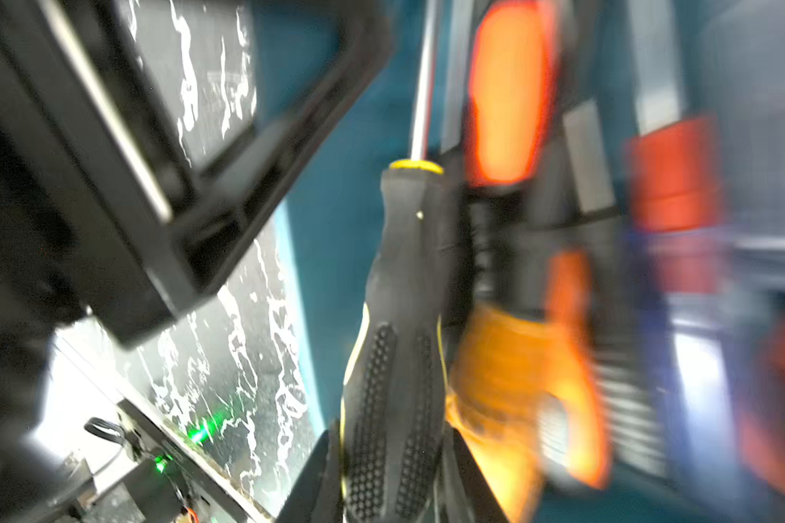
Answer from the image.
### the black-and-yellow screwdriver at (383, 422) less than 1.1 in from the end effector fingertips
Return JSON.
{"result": true}

